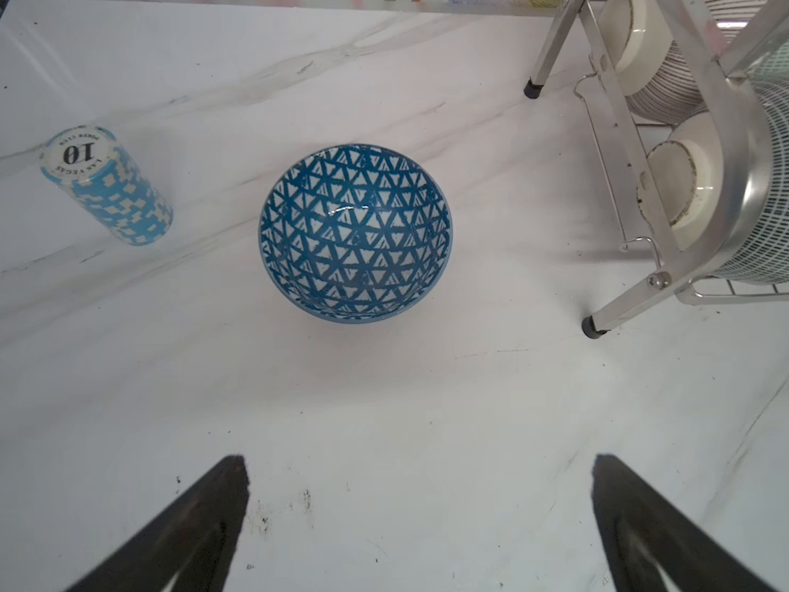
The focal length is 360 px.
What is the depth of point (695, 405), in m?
0.259
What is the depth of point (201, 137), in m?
0.298
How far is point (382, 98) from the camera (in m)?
0.337
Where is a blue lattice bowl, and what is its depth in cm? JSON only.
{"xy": [355, 233], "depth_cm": 27.0}
